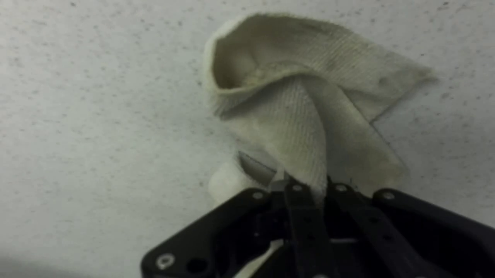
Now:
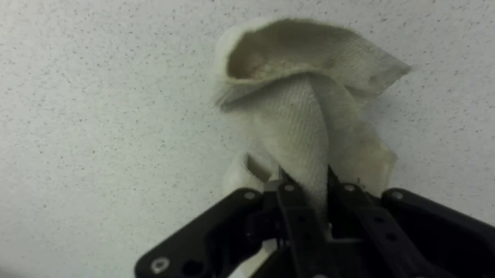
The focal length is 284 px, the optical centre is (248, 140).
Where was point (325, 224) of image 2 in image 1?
on the gripper
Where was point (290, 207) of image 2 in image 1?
on the gripper
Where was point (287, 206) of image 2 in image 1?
on the gripper
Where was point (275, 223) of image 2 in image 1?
on the gripper
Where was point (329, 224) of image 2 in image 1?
on the gripper
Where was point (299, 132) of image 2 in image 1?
moved
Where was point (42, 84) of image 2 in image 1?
out of view
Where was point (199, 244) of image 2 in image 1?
on the gripper
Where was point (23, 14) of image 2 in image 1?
out of view
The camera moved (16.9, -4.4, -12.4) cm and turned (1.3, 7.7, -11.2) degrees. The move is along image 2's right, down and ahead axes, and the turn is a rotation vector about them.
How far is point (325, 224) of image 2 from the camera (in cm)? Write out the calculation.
Same point in image 1: it moves with the camera, so can't triangulate
Depth by eye ≈ 13.8 cm
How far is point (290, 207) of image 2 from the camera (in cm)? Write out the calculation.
Same point in image 1: it moves with the camera, so can't triangulate
Depth by eye ≈ 10.6 cm
